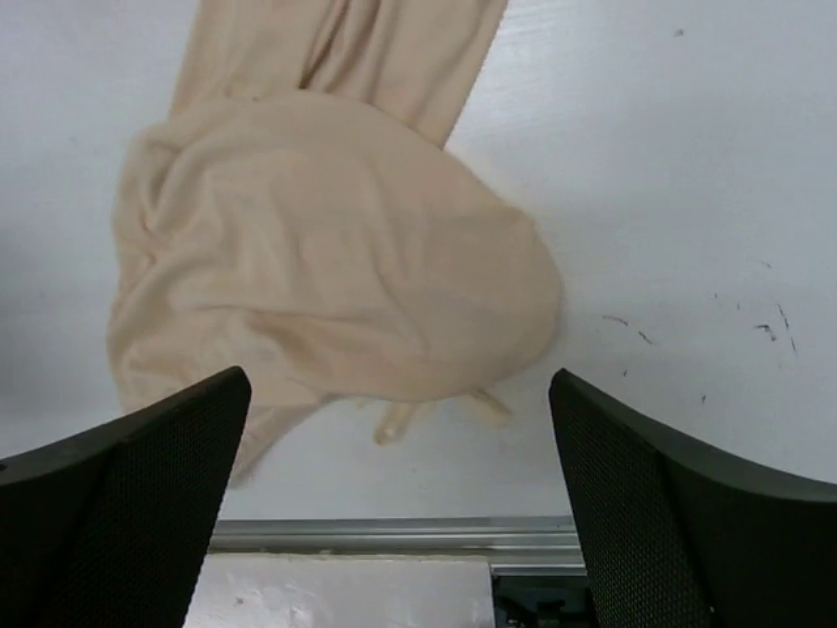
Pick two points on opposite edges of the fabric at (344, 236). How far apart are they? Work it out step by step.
True span ≈ 29.2 cm
Edges: (115, 236), (538, 236)
Apparent span = 538 − 115 = 423 px
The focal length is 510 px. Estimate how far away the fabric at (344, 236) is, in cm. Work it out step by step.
Depth = focal length × true span ÷ apparent span = 510 × 29.2 ÷ 423 = 35.2 cm
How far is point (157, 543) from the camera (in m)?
0.099
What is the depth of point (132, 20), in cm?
31.8
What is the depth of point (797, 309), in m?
0.297
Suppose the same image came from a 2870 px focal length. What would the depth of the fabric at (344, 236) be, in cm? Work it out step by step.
Depth = focal length × true span ÷ apparent span = 2870 × 29.2 ÷ 423 = 198.1 cm
